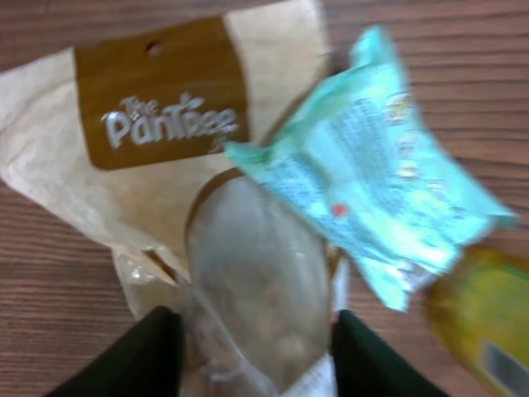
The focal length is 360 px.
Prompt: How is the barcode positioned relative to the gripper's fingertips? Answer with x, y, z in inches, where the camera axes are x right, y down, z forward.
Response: (4.0, 1.4, 1.7)

